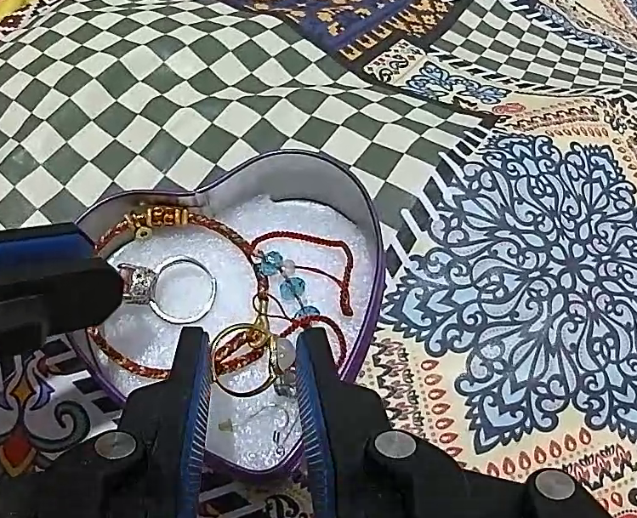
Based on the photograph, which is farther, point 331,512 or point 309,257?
point 309,257

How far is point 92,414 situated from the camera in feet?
0.512

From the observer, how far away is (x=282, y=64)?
0.799ft

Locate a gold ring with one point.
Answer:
(242,348)

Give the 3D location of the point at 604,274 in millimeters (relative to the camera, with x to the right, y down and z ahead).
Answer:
(106, 7, 174)

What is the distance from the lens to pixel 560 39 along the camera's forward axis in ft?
1.042

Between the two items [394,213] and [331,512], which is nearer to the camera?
[331,512]

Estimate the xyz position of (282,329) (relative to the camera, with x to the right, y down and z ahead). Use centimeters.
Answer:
(-1.0, 2.0, 15.0)

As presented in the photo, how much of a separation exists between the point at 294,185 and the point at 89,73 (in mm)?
116

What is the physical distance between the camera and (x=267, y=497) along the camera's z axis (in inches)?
5.79

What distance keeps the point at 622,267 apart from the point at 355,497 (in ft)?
0.497

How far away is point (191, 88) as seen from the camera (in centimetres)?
22.0

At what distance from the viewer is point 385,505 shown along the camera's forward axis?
7.2cm

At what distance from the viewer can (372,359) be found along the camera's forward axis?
0.169 m

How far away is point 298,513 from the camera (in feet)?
0.462

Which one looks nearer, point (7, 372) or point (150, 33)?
point (7, 372)

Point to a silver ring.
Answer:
[177, 288]

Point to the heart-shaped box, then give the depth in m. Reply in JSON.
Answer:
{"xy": [368, 225], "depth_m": 0.156}

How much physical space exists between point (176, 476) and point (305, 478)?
0.083 meters

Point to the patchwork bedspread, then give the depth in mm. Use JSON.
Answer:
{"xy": [560, 199], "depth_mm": 190}

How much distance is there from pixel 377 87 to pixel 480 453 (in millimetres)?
179
